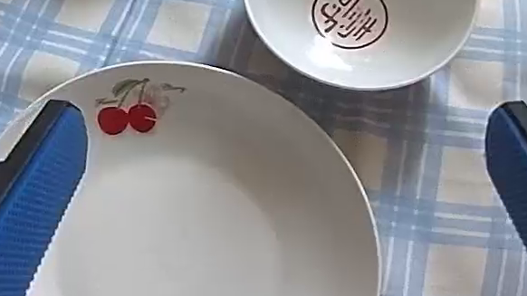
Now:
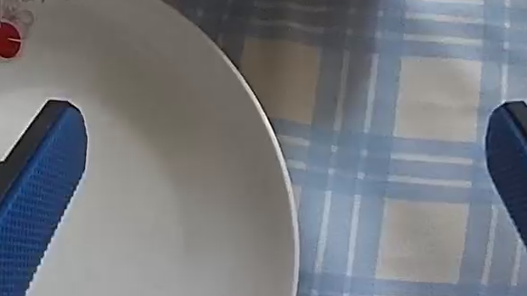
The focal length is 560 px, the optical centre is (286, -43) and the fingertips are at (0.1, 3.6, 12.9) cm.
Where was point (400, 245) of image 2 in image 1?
[439, 277]
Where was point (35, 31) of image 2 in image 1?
[170, 113]
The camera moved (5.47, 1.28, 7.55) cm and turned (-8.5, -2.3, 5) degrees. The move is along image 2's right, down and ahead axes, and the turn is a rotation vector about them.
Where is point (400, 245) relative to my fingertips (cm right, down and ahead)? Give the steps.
Match in image 1: (439, 277)
Lens distortion: too large to triangulate
Depth ~ 16.6 cm
Right of the camera ~ 3.8 cm
Down from the camera ~ 9.6 cm
Offset = (right, down, depth) - fingertips = (3.8, 9.6, 16.6) - (0.1, 3.6, 12.9) = (3.7, 6.0, 3.7) cm
Between the fingers? no
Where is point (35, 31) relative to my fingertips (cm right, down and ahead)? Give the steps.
Match in image 1: (170, 113)
Lens distortion: too large to triangulate
Depth ~ 19.6 cm
Right of the camera ~ -9.5 cm
Down from the camera ~ 2.8 cm
Offset = (right, down, depth) - fingertips = (-9.5, 2.8, 19.6) - (0.1, 3.6, 12.9) = (-9.6, -0.8, 6.7) cm
Between the fingers? no
